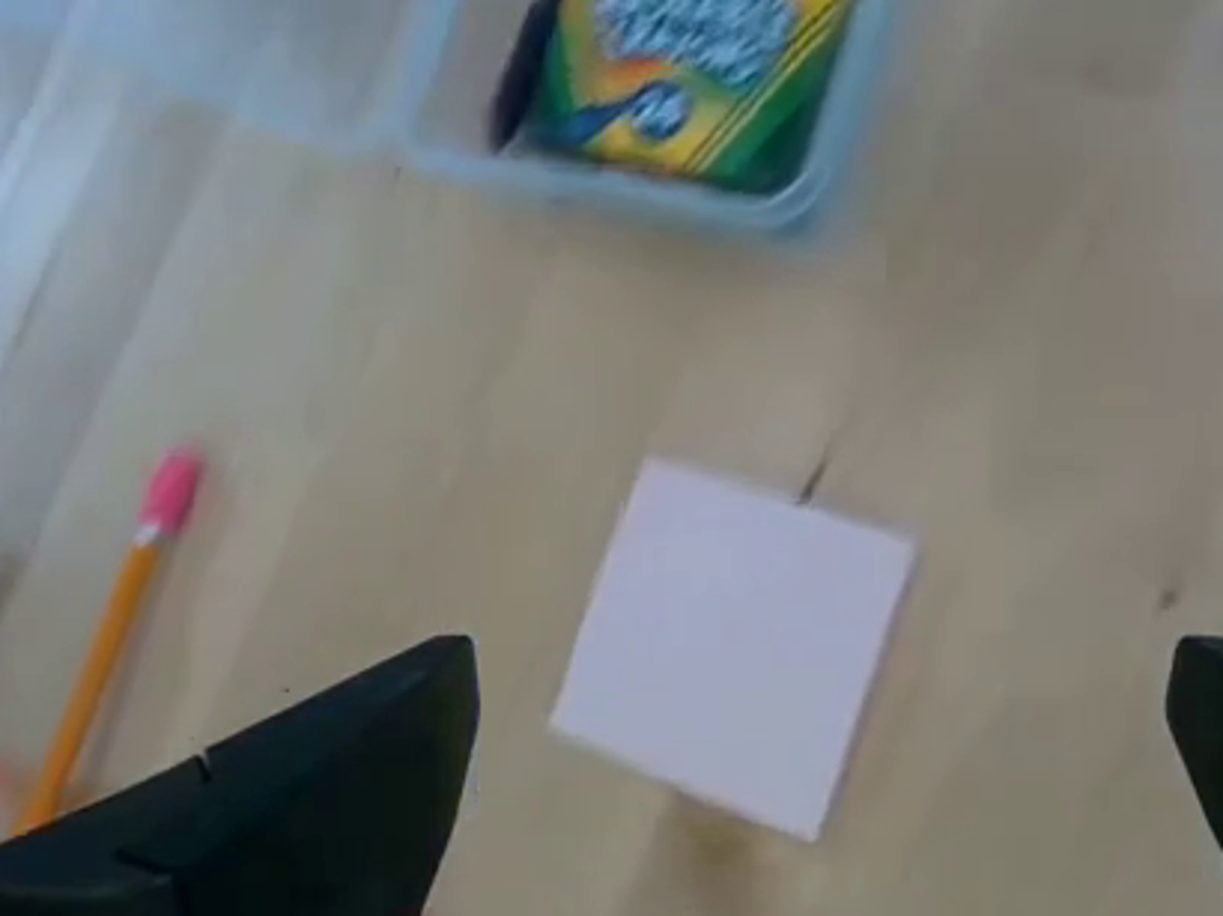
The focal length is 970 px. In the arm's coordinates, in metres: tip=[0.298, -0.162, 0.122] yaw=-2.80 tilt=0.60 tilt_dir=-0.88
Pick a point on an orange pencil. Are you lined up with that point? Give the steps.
Orange pencil: at (171, 484)
Where the gripper would land if lowered vertically: (898, 713)
Offset right in the picture ≈ -0.226 m
Offset up in the picture ≈ 0.073 m
Picture right, in the arm's axes = (cos(yaw), sin(yaw)) = (cos(-2.80), sin(-2.80)) = (-0.942, -0.335)
Picture up, in the arm's axes = (-sin(yaw), cos(yaw)) = (0.335, -0.942)
Move = offset right × picture right + offset up × picture up = -0.226 × (-0.942, -0.335) + 0.073 × (0.335, -0.942) = (0.237, 0.007) m
Goal = tip + move = (0.298, -0.162) + (0.237, 0.007) = (0.535, -0.155) m
Distance to move = √(0.237² + 0.007²) = 0.237 m
Lined up (within 0.02 m)? 0.237 ≥ 0.02, so no
